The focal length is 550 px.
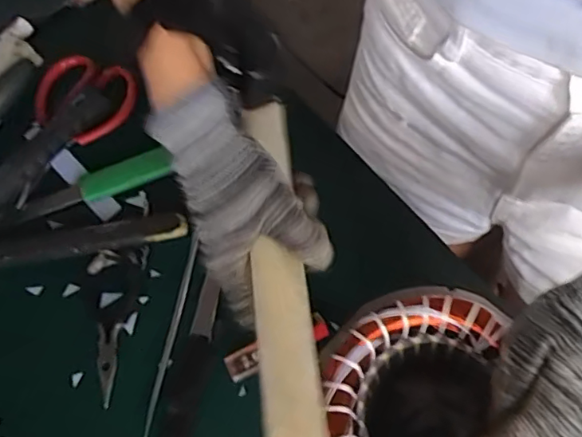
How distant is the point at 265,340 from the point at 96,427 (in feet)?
0.74

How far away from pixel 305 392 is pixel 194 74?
0.605 ft

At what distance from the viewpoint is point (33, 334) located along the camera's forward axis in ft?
1.63

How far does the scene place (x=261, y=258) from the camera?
0.32 m

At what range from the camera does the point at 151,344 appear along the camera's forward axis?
0.47m

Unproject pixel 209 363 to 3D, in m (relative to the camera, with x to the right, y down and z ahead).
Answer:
(-0.065, 0.120, 0.458)

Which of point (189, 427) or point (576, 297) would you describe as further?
point (189, 427)

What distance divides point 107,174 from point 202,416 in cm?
23.5

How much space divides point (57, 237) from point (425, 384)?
0.34 metres

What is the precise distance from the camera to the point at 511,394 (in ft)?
0.84

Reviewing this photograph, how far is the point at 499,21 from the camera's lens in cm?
31.0

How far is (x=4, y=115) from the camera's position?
0.59 meters

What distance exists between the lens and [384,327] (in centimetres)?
30.3

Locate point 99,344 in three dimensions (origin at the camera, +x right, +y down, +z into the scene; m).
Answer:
(-0.153, 0.107, 0.479)

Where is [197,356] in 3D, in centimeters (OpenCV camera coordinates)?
(-7.5, 11.5, 46.4)

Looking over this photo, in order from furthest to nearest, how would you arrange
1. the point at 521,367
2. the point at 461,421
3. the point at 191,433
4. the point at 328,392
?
the point at 191,433, the point at 461,421, the point at 328,392, the point at 521,367

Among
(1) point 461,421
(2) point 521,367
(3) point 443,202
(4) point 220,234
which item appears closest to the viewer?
(2) point 521,367

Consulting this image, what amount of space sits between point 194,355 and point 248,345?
0.155 ft

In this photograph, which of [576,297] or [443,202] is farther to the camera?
[443,202]

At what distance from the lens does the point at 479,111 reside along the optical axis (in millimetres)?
388

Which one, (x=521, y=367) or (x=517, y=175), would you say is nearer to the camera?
(x=521, y=367)

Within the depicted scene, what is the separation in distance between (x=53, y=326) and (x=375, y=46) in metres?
0.35

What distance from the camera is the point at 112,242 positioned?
50.8 centimetres
